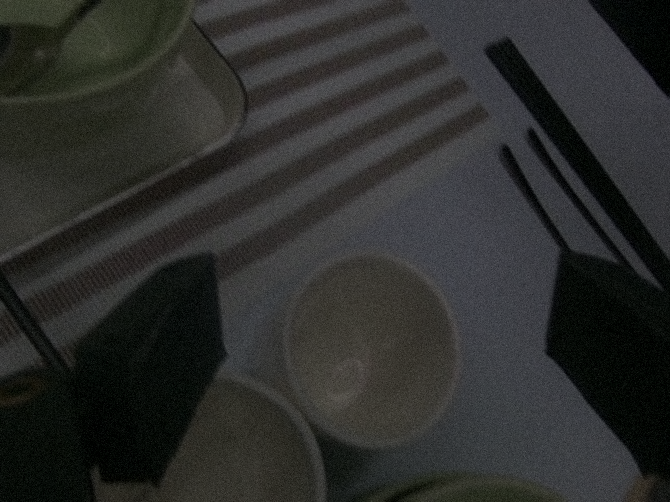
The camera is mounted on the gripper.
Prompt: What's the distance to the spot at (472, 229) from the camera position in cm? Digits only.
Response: 26.2

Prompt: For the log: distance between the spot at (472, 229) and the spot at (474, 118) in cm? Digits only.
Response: 8.1

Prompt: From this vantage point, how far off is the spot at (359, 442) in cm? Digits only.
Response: 13.2

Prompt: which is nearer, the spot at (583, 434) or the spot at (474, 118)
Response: spot at (583, 434)

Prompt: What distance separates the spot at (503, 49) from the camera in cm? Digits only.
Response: 32.0

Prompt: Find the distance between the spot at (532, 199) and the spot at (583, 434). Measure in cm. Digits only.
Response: 13.9

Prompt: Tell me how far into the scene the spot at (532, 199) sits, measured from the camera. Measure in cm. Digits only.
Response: 28.6

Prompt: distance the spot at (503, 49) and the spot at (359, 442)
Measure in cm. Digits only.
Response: 29.7

